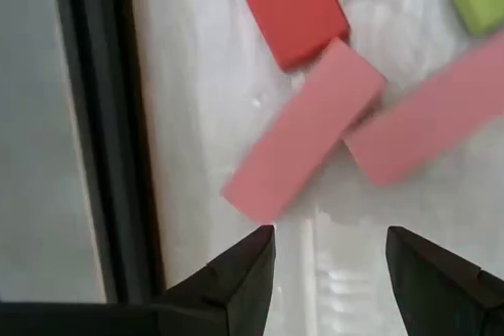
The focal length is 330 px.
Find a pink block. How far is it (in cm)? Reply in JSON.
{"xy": [495, 78], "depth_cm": 11.5}
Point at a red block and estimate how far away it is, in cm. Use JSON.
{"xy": [302, 24], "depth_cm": 12.0}
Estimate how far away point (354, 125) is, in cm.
12.8
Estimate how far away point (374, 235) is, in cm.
14.8
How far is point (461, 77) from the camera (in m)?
0.116
